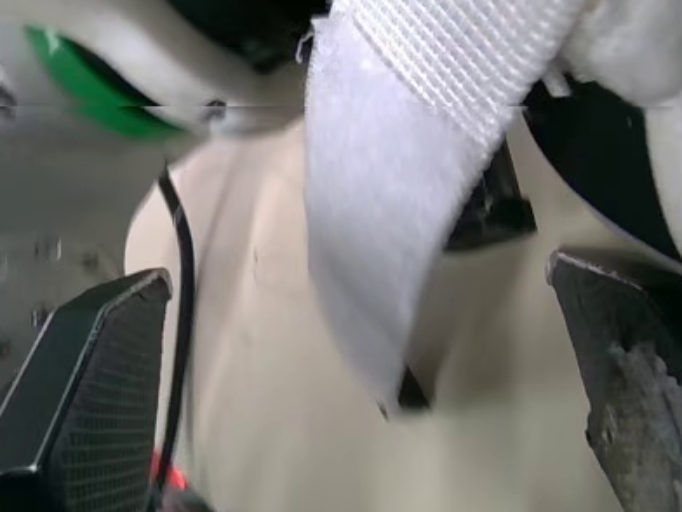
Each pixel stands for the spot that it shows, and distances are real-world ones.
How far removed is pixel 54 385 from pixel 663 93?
65 mm

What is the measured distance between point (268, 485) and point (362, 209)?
0.127 metres

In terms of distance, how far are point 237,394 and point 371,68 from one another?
15.6cm

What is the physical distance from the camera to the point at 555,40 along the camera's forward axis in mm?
63

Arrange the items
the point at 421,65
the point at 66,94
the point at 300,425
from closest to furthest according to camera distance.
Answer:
the point at 421,65 → the point at 66,94 → the point at 300,425

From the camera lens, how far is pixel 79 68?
4.15 inches

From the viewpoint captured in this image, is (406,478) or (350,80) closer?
(350,80)

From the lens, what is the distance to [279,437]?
188mm

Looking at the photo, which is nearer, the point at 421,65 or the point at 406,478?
the point at 421,65

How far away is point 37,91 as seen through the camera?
0.112 metres

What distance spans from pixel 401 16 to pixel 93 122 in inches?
2.83

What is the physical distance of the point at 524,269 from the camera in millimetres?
117

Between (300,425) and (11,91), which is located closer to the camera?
(11,91)

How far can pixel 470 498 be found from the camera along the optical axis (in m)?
0.126

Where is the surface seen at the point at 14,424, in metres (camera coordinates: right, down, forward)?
(-0.031, 0.016, 0.063)

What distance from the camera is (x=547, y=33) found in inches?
2.48

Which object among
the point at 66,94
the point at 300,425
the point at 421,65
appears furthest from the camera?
the point at 300,425

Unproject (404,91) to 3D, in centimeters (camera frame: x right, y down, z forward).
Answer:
(0.7, -1.8, 7.4)

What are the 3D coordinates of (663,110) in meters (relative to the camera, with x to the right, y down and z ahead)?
(0.030, -0.014, 0.065)

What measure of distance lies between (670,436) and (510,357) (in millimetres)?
48

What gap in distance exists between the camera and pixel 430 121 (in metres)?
0.072

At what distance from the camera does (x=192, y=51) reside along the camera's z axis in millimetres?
94

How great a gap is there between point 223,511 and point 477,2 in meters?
0.186
